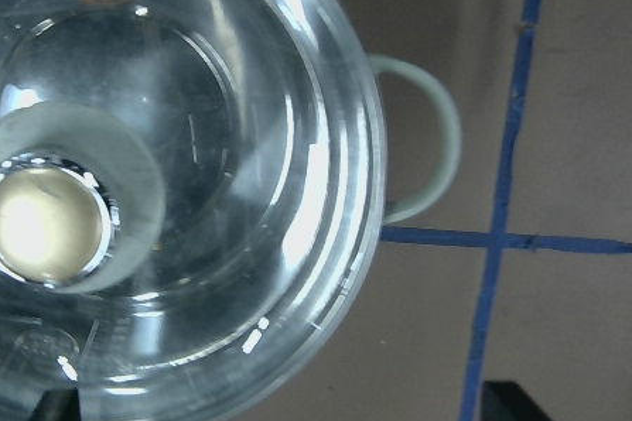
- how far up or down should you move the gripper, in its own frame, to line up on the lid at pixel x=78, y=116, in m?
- 0.066 meters up
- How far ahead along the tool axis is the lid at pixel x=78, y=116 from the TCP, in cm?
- 7.0 centimeters
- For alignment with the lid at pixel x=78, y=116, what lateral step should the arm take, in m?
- 0.063 meters left
